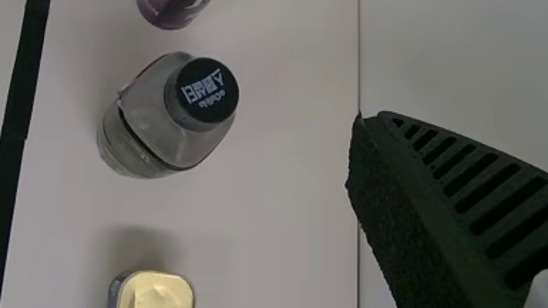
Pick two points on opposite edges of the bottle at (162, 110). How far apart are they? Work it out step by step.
Real span ≈ 6.4 cm
Edges: (134, 82), (207, 155)
Span in pixels = √((207 - 134)² + (155 - 82)²) = 103 px
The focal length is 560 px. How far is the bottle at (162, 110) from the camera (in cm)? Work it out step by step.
Depth = focal length × real span / span in pixels = 560 × 6.4 / 103 = 34.8 cm
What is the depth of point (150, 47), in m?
0.48
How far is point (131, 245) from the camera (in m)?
0.44
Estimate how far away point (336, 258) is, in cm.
49.8
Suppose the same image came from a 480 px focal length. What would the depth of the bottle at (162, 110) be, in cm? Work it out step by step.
Depth = focal length × real span / span in pixels = 480 × 6.4 / 103 = 29.8 cm
